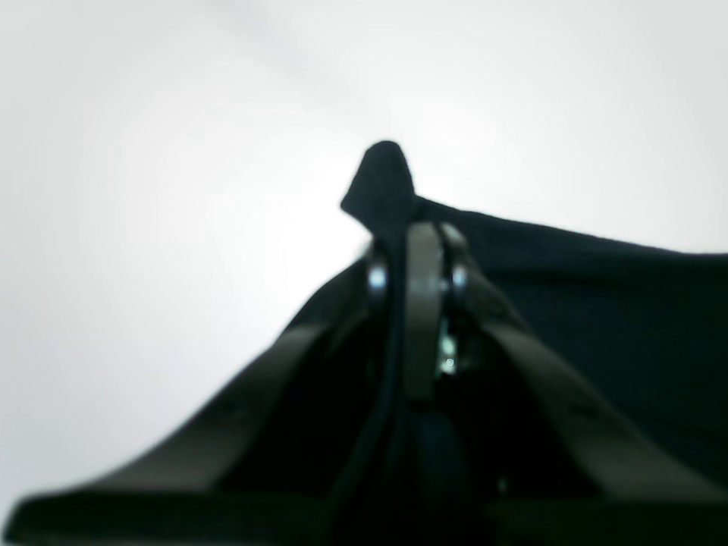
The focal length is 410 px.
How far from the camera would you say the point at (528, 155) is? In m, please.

0.161 m.

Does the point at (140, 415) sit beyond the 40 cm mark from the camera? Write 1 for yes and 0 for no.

0

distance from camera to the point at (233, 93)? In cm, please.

17.1 cm.

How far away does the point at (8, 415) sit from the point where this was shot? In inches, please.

6.9 in.

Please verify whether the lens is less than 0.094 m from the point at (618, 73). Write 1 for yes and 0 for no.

0

